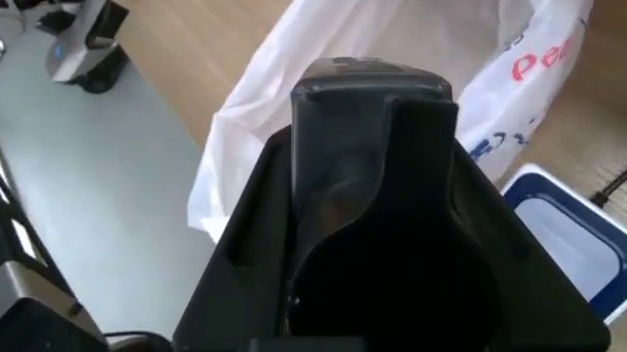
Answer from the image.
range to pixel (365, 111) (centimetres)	8.9
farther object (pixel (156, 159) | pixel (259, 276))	pixel (156, 159)
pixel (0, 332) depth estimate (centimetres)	38.4
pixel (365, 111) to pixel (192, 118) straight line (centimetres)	42.0
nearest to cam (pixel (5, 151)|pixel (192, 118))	pixel (192, 118)
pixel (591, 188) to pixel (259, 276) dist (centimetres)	27.9
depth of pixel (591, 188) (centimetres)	27.2
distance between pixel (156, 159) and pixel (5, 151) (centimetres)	111.5
